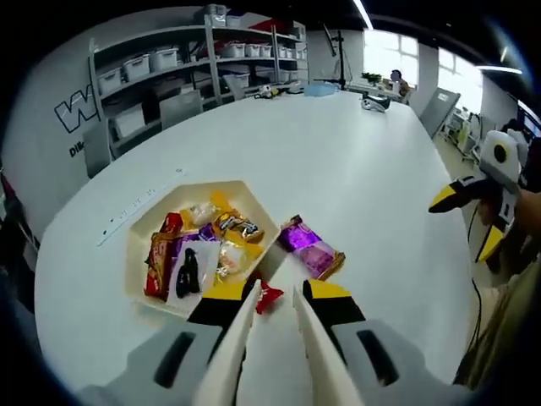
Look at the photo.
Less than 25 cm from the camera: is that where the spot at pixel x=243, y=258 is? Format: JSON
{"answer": true}

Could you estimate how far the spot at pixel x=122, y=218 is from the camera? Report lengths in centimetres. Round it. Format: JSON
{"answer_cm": 27}

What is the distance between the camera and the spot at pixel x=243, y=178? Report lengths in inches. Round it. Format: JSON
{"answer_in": 13}

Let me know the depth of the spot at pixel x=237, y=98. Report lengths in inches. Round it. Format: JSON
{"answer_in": 66}

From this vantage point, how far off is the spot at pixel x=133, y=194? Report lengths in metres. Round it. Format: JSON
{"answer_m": 0.33}

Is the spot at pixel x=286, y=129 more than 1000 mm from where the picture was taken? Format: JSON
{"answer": false}

